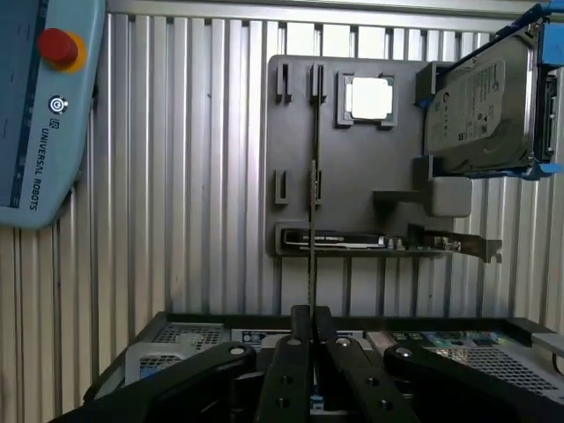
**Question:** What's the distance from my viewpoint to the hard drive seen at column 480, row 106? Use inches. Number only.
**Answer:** 11.2

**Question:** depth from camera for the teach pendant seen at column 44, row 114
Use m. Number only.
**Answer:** 0.326

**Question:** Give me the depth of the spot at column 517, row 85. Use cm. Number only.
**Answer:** 24.7

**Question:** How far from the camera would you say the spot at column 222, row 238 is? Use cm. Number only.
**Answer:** 38.2

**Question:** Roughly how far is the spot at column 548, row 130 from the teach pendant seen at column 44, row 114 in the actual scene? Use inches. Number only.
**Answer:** 16.6

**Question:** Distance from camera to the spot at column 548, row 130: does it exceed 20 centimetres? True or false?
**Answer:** true

